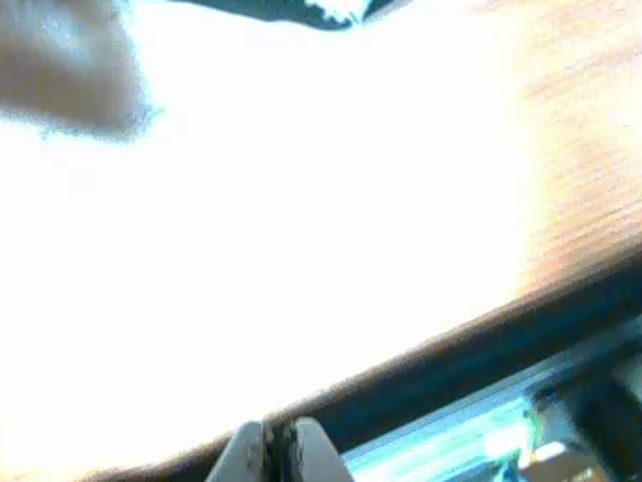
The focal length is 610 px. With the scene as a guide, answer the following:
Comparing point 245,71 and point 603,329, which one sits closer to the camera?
point 245,71

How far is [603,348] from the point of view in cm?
20.5

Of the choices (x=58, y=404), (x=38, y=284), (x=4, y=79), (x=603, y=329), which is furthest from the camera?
(x=603, y=329)

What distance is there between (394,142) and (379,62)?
0.064ft

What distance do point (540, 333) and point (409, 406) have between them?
4.8 centimetres

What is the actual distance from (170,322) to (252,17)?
7.2 centimetres

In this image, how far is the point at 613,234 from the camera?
179mm

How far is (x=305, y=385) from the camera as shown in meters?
0.178

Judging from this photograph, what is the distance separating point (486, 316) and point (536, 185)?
2.09 inches

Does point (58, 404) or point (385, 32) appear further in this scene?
point (58, 404)

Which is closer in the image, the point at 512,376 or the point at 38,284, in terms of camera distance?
the point at 38,284

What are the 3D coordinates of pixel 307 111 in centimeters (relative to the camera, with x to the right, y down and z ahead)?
(-0.3, -2.3, 10.7)

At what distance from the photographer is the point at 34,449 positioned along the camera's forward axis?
15.1 cm

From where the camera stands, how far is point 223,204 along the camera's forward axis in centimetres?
11.5

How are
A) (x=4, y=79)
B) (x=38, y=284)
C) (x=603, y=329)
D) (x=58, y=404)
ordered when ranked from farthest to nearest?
1. (x=603, y=329)
2. (x=58, y=404)
3. (x=38, y=284)
4. (x=4, y=79)

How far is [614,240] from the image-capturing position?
182 mm

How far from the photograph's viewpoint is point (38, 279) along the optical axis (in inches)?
4.39

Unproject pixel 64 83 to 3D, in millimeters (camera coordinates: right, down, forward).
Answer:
(-38, -23, 87)

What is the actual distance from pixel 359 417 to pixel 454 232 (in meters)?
0.075

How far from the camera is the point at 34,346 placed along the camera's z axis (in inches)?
4.89

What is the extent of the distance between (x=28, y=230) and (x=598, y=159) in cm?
12.8

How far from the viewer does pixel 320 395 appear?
0.608ft

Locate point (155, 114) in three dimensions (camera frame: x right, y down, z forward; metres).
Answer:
(-0.027, -0.020, 0.096)
